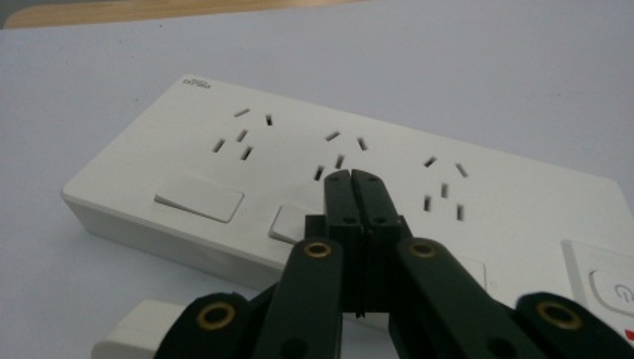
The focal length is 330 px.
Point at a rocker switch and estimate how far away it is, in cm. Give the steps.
Position in the image: (201, 198)
Opposite edges: (161, 185), (236, 208)
Span in the image = √((236 - 161)² + (208 - 185)²) = 78 px
Physical span ≈ 2.9 cm
Depth = focal length · physical span / span in the image = 330 · 2.9 / 78 = 12.3 cm
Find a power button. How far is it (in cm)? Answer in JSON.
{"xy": [615, 287], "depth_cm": 10.9}
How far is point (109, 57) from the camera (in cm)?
21.6
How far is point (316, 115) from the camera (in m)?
0.154
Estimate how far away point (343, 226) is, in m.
0.077
